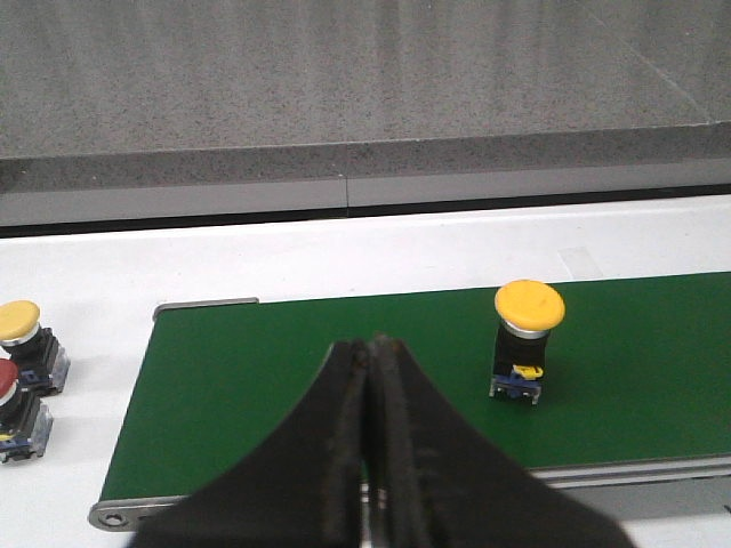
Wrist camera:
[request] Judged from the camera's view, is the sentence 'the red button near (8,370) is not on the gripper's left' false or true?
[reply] False
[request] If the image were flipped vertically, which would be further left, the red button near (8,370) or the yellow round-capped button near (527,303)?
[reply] The red button
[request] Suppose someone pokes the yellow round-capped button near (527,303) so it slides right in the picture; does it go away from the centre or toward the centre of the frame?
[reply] Away from the centre
